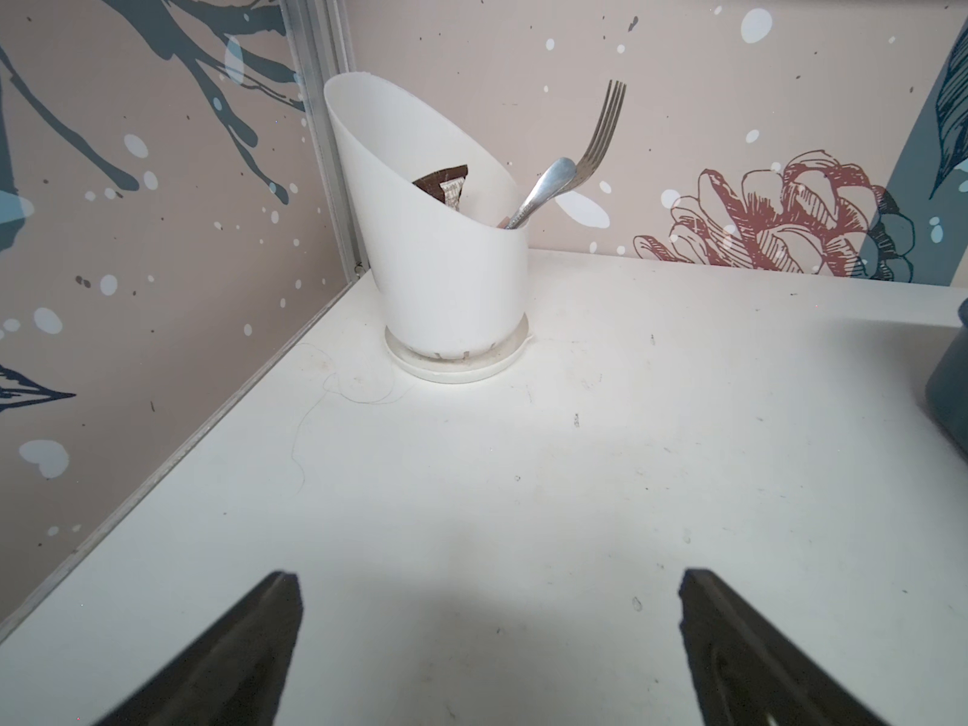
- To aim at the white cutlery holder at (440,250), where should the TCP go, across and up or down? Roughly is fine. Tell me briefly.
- 29 mm left and 33 mm up, roughly.
